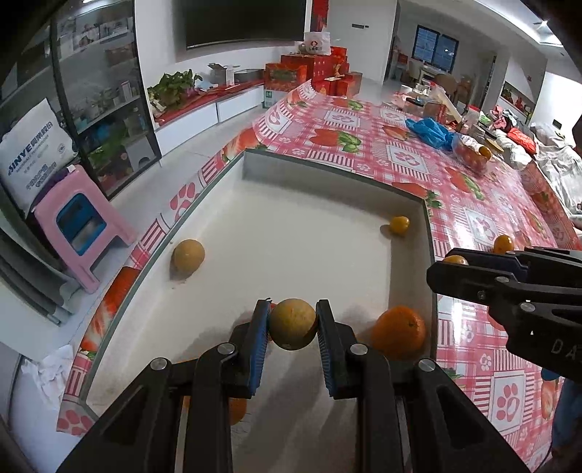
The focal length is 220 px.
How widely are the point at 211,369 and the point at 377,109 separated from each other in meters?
0.652

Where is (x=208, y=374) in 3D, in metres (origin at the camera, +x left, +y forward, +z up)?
(0.029, 0.063, -0.043)

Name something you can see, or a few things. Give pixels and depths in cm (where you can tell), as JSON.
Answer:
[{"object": "small citrus", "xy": [400, 225], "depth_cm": 21.0}, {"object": "pink stool", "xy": [81, 222]}, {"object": "white tray", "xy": [309, 171], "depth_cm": 23.4}, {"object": "tan round fruit", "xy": [293, 324], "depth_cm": 10.1}]

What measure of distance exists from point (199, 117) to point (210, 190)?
1.525m

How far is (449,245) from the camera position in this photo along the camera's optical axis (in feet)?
0.722

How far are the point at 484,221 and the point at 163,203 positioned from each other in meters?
1.258

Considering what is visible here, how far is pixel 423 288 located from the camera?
0.165 m

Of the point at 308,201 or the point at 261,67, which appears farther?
the point at 261,67

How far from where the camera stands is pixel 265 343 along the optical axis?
10.2 centimetres

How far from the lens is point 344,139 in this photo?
0.349 metres

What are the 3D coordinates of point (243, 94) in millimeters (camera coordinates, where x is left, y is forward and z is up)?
(413, 1535, 1297)

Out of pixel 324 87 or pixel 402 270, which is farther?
pixel 324 87

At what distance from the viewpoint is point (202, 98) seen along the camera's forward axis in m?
1.276

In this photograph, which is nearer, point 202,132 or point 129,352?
point 129,352

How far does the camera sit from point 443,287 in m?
0.104

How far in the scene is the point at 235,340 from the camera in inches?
3.50

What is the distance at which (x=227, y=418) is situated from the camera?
0.049 metres

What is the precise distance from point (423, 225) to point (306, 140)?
23.1 centimetres
